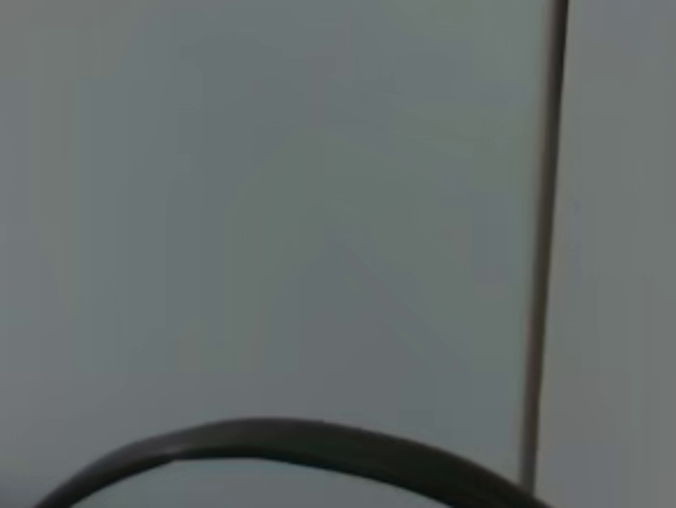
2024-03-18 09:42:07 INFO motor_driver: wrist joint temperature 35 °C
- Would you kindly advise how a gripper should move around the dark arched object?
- Approach it slowly and gently, since only part of it is in view and what it is attached to is unclear.
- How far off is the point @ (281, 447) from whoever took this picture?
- Maybe 45.0cm.
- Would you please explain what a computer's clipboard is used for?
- It temporarily holds copied or cut data so that it can be pasted elsewhere.
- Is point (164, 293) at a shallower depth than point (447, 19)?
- no
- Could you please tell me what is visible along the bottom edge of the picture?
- A dark curved band
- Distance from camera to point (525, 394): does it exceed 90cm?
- no
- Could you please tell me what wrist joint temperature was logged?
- 35 °C
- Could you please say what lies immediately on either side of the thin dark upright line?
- Plain, pale grey surfaces lie on both sides of the line.
